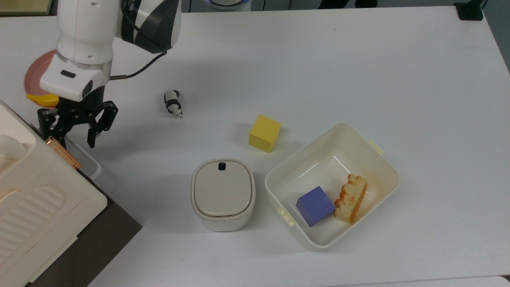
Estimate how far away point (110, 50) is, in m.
0.585
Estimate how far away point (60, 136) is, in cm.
67.0
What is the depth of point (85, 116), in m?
0.675
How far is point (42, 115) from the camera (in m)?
0.621
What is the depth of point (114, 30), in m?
0.557
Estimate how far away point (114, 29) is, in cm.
55.7
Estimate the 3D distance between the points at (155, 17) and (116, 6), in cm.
7.5
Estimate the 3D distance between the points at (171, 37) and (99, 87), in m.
0.155
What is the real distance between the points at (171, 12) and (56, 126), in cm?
30.9
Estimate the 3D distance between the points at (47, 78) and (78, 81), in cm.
4.3
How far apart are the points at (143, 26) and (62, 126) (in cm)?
24.6
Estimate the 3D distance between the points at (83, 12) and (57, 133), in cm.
26.4
